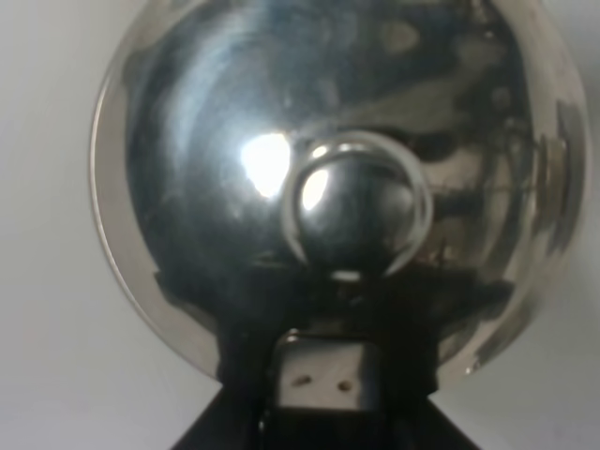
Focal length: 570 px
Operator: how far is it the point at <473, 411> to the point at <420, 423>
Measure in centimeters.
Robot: 11.2 centimeters
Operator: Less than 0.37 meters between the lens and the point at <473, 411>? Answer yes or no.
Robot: yes
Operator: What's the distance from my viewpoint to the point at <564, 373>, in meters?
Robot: 0.160 meters
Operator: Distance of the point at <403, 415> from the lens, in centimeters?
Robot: 9.1 centimeters
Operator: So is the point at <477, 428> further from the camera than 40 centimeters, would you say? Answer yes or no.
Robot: no
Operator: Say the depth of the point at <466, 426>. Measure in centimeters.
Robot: 19.4 centimeters
